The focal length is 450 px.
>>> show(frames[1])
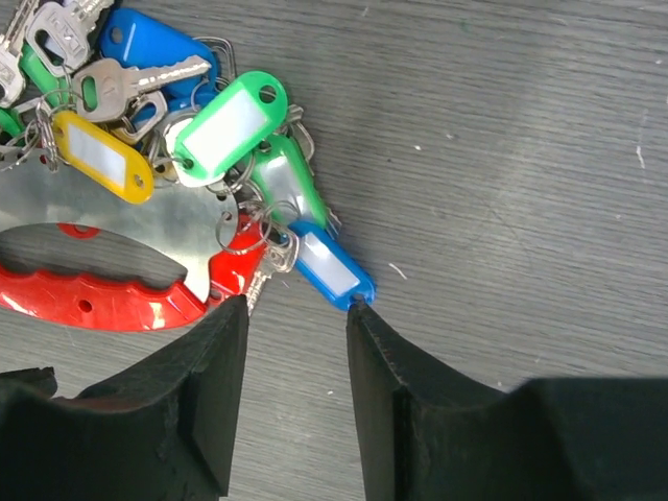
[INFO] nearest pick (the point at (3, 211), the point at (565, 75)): point at (565, 75)
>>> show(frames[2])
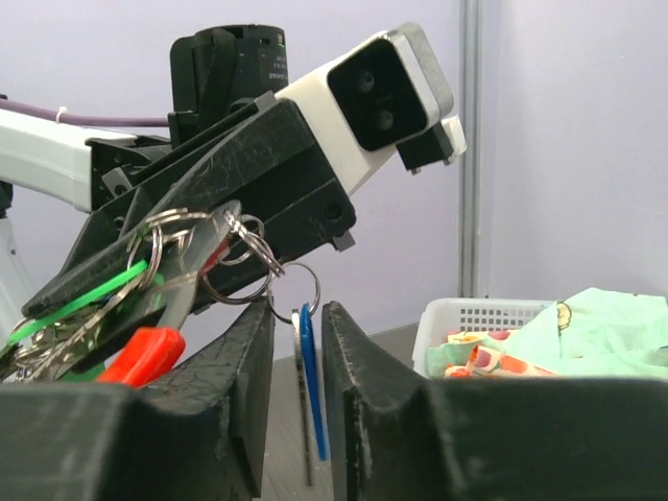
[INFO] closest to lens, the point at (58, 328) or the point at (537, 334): point at (58, 328)
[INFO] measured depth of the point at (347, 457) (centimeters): 8.7
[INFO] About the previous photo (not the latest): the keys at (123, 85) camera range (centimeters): 16.3
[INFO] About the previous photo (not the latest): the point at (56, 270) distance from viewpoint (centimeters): 20.8
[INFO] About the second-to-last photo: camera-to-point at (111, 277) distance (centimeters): 20.6
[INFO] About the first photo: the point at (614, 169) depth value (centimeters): 16.9
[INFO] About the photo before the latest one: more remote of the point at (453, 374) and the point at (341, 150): point at (341, 150)
